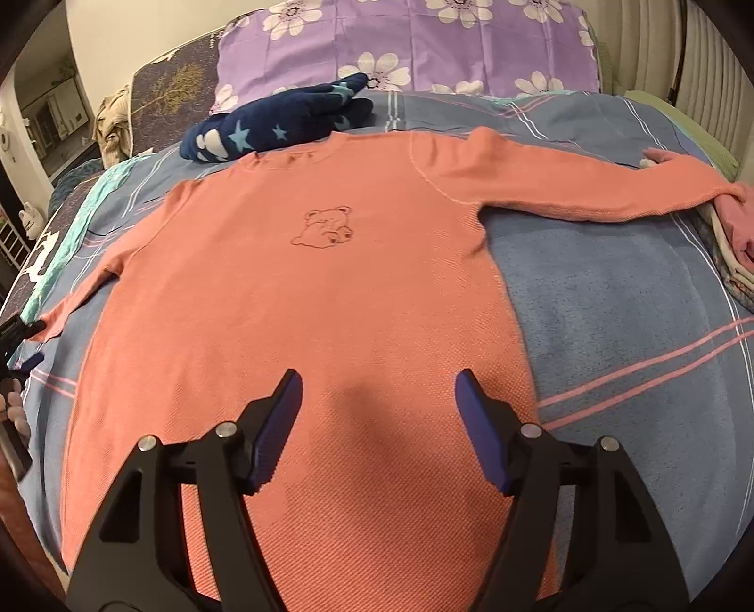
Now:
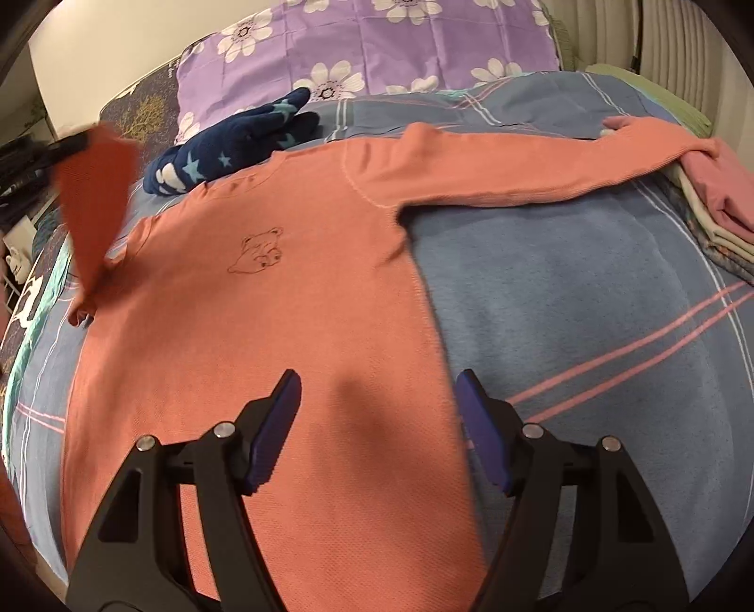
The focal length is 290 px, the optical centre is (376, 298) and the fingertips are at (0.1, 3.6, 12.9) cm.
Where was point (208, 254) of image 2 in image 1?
[265, 224]
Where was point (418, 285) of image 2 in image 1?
[499, 281]
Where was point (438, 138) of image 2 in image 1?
[504, 145]
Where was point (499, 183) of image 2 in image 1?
[562, 197]
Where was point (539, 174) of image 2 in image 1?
[594, 194]
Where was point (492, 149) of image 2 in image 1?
[552, 164]
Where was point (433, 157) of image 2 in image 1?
[500, 162]
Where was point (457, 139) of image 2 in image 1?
[521, 149]
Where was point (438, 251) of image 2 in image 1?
[512, 252]
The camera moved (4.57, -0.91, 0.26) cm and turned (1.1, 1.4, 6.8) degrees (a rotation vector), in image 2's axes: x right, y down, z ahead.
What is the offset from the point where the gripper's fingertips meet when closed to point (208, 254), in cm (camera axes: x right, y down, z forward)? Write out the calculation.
Same point in image 1: (265, 224)
Lens distortion: too large to triangulate
Depth ≈ 23.6 cm
Right of the camera ≈ -15.7 cm
Down from the camera ≈ -4.1 cm
From the fingertips = (right, down, depth) - fingertips = (-15.7, -4.1, 23.6) - (0.1, 3.6, 12.9) = (-15.8, -7.7, 10.7) cm
Would closing now pinch that exact spot? no
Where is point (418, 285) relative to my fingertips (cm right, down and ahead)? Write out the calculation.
Same point in image 1: (499, 281)
Lens distortion: too large to triangulate
Depth ≈ 17.0 cm
Right of the camera = (x - centre x) × depth / focal length = (418 - 376) × 17.0 / 290 = 2.5 cm
Down from the camera = (y - centre y) × depth / focal length = (285 - 298) × 17.0 / 290 = -0.8 cm
From the fingertips = (right, down, depth) - fingertips = (2.5, -0.8, 17.0) - (0.1, 3.6, 12.9) = (2.4, -4.4, 4.1) cm
Would closing now pinch that exact spot? no
